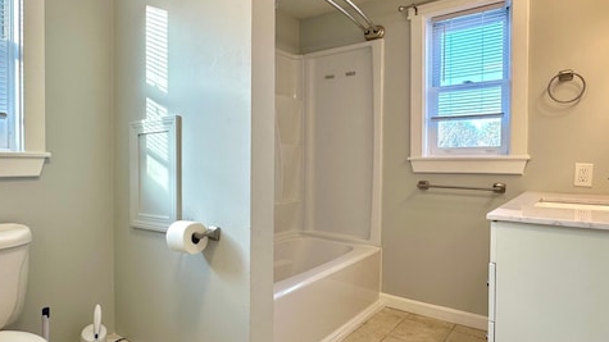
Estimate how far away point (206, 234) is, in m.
1.417
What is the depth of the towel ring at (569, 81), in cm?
204.1
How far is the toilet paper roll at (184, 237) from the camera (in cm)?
138.1
